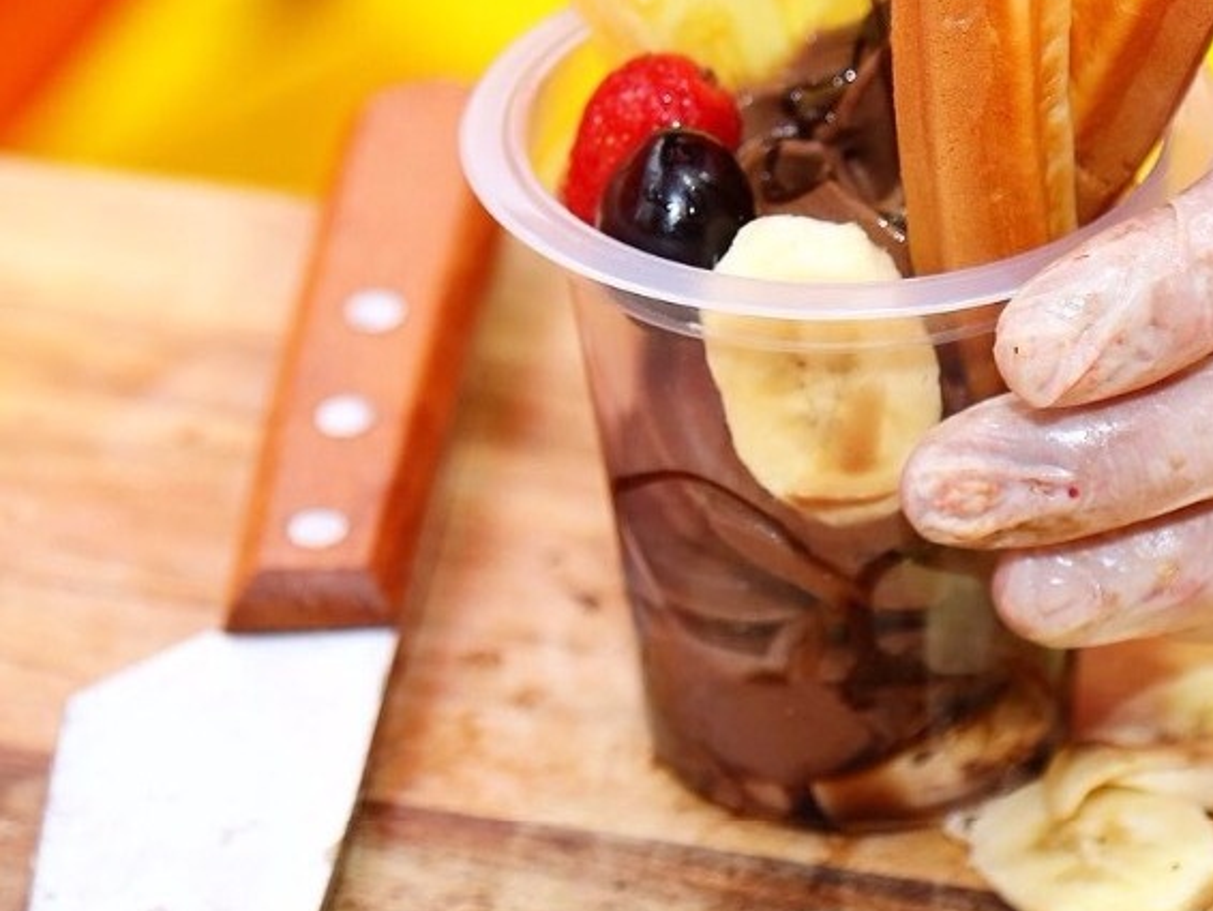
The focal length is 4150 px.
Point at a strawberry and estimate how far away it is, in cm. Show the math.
Position in the image: (641, 118)
Edge pixels: (558, 189), (712, 76)
Size in pixels = sqrt((712 - 558)**2 + (189 - 76)**2) = 191 px
True size ~ 2.3 cm
Distance from the camera = focal length * true size / size in pixels = 4150 * 2.3 / 191 = 50.0 cm
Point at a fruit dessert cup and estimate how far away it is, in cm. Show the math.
Position in the image: (791, 489)
Edge pixels: (566, 13), (933, 811)
Size in pixels = sqrt((933 - 566)**2 + (811 - 13)**2) = 878 px
True size ~ 10.9 cm
Distance from the camera = focal length * true size / size in pixels = 4150 * 10.9 / 878 = 51.5 cm
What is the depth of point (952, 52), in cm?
48.1
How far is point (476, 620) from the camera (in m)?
0.58
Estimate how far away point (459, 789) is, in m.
0.55
